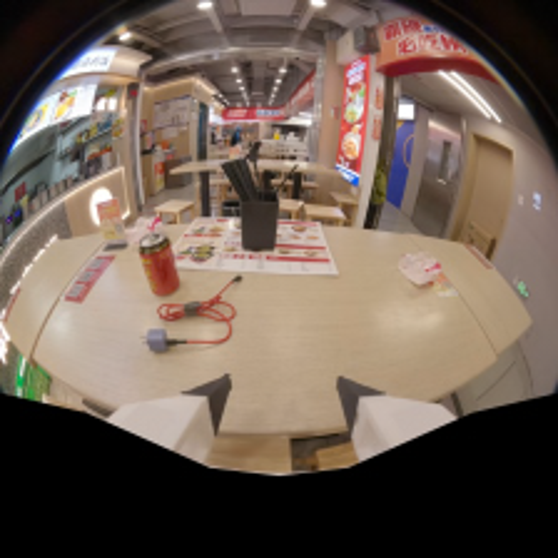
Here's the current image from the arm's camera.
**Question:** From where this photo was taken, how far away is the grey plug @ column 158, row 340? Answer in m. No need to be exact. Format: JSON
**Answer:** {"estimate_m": 0.27}

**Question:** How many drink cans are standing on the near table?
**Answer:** There is one drink can on the near table.

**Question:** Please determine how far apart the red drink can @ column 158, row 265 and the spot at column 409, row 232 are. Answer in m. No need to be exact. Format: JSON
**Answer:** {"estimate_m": 3.55}

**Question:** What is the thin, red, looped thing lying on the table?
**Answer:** It is a red cable with a grey plug on one end.

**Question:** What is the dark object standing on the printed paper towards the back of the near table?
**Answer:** It is a black holder with dark utensils sticking out of it.

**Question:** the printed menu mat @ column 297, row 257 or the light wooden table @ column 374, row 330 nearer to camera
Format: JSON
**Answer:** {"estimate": "light wooden table"}

